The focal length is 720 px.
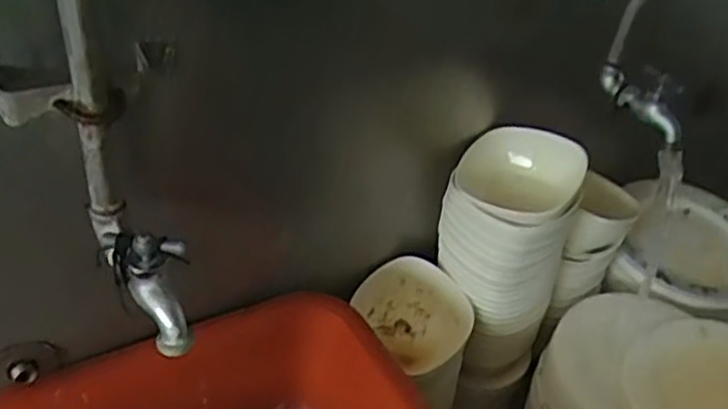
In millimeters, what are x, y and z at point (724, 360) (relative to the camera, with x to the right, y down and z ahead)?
(429, 186, 852)

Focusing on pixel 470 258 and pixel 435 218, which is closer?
pixel 470 258

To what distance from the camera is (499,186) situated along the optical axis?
2.626 ft

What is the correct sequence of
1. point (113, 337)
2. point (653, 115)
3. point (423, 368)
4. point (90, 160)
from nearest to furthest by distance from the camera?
point (90, 160) → point (113, 337) → point (653, 115) → point (423, 368)

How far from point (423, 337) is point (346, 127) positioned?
0.313 metres

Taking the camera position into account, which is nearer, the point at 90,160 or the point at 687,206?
the point at 90,160

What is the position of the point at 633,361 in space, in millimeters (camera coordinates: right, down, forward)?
(310, 181, 824)

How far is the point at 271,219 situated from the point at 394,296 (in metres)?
0.178

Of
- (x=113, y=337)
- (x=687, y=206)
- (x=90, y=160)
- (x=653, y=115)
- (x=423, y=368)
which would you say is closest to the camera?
(x=90, y=160)

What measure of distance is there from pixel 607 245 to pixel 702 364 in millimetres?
175

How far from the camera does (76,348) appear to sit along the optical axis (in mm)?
647

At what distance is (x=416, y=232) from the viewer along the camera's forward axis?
88.2 cm

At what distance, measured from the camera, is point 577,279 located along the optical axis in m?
0.916

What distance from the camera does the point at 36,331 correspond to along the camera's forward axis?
2.044 feet

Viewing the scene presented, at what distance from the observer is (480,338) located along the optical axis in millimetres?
857

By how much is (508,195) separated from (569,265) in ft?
0.468

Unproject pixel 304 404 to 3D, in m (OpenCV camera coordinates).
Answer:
(-0.067, 0.223, 0.800)

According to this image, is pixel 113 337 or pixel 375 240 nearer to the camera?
pixel 113 337

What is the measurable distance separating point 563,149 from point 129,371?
53.1cm

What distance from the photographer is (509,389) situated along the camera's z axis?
933 millimetres

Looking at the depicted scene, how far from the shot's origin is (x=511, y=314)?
0.821m

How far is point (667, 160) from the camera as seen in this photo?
74.7 cm

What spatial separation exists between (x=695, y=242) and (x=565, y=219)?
36.8 cm
